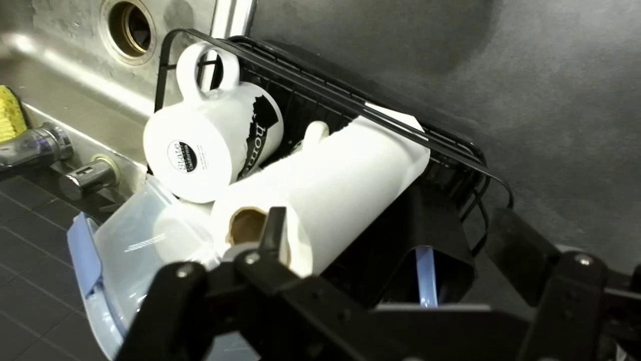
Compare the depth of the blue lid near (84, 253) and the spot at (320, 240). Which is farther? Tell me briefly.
I think the blue lid near (84, 253).
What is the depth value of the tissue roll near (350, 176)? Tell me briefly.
Roughly 221 mm from the viewpoint.
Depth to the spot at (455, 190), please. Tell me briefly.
It's 351 mm away.
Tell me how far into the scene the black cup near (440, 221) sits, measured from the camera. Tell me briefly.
Depth: 293 mm.
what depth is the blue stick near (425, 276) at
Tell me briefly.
Depth: 306 mm.
